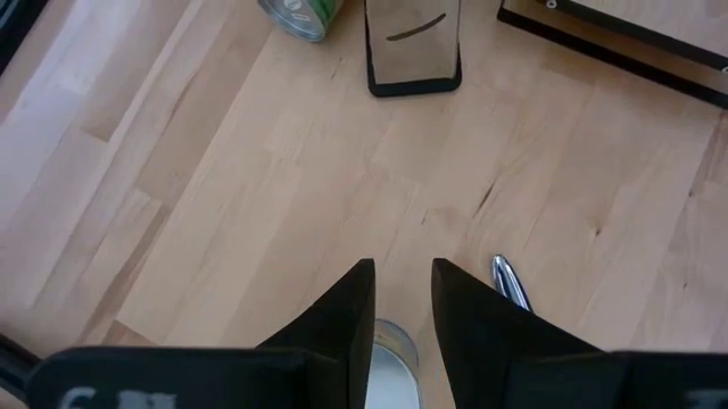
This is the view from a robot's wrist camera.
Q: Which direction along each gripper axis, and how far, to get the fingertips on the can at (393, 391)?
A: 0.5 cm to the right; 12.3 cm down; 7.3 cm forward
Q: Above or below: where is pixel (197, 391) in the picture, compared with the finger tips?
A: below
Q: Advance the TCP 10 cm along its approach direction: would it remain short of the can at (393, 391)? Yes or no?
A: no
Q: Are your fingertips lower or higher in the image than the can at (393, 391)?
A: higher
